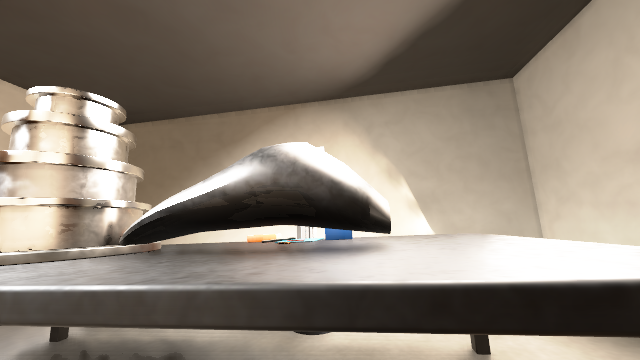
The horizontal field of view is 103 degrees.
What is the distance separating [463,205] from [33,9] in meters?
4.858

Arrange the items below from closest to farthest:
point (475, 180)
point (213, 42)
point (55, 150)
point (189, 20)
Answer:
point (55, 150), point (189, 20), point (213, 42), point (475, 180)

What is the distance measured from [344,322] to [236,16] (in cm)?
269.8

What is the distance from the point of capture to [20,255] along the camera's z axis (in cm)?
111.5

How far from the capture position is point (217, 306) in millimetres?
514

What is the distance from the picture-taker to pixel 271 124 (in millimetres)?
4103

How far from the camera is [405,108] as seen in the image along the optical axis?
3.791m

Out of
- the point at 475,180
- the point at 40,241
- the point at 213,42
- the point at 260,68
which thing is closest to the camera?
the point at 40,241

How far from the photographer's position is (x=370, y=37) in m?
2.702

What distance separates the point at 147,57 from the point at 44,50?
964mm

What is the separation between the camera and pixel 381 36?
106.08 inches

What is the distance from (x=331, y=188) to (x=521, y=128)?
3.662 metres

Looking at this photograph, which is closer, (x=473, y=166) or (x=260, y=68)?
(x=260, y=68)

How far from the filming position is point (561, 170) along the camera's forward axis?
2.860 m

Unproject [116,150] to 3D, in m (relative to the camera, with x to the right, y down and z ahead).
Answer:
(-1.291, -0.187, 1.639)

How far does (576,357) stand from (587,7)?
9.734 ft

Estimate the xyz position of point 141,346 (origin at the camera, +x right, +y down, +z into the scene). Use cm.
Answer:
(-143.0, 133.4, 207.1)

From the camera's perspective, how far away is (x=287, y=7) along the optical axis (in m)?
2.287

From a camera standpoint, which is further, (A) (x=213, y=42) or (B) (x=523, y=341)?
(A) (x=213, y=42)

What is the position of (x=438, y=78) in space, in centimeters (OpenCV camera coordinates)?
(162.3, -139.0, 354.0)

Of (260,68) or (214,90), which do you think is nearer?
(260,68)

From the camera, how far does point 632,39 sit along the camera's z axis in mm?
2045

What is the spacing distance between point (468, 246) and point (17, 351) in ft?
11.139
